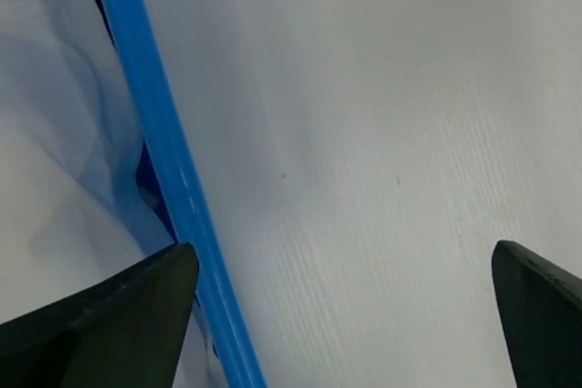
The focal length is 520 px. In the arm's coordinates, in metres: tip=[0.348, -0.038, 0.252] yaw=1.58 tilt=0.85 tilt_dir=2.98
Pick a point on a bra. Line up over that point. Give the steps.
Bra: at (0, 136)
Going straight down, the gripper lands at: (288, 204)
Offset right in the image ≈ -0.155 m
Offset up in the image ≈ 0.044 m
Image right, in the arm's axes = (cos(yaw), sin(yaw)) = (cos(1.58), sin(1.58)) = (-0.009, 1.000)
Image up, in the arm's axes = (-sin(yaw), cos(yaw)) = (-1.000, -0.009)
Move = offset right × image right + offset up × image up = -0.155 × (-0.009, 1.000) + 0.044 × (-1.000, -0.009) = (-0.043, -0.155) m
New position = tip + move = (0.348, -0.038) + (-0.043, -0.155) = (0.305, -0.193) m
Distance to move = √((-0.043)² + (-0.155)²) = 0.161 m
Already lined up (within 0.02 m)? 0.161 ≥ 0.02, so no
